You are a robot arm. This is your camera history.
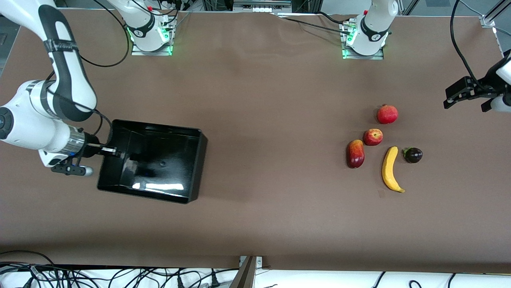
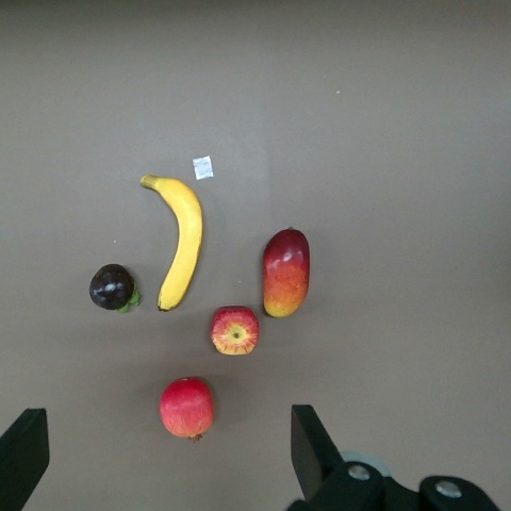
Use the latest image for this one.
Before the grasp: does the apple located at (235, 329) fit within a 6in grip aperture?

Yes

